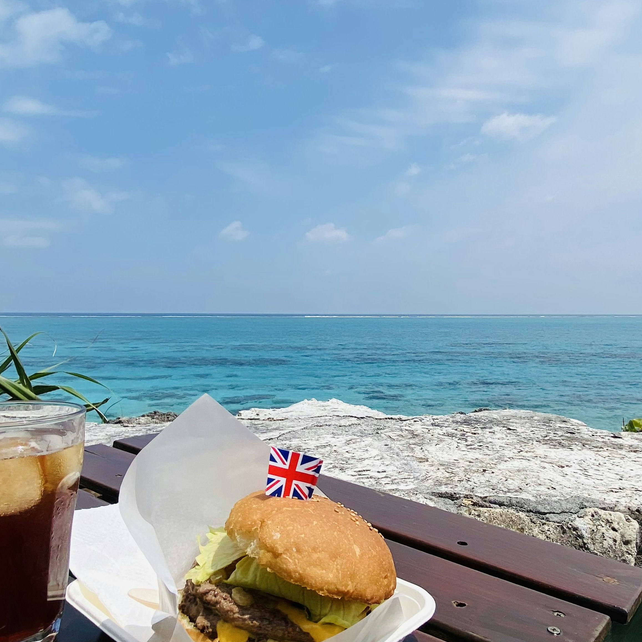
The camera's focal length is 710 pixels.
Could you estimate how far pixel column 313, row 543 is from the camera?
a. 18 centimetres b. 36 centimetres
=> b. 36 centimetres
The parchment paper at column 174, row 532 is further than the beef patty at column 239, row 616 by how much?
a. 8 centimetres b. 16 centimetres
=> a. 8 centimetres
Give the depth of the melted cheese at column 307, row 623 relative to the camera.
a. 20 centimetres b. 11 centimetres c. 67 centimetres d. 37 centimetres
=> d. 37 centimetres
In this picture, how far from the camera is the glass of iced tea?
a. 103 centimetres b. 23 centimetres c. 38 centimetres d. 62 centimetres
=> c. 38 centimetres
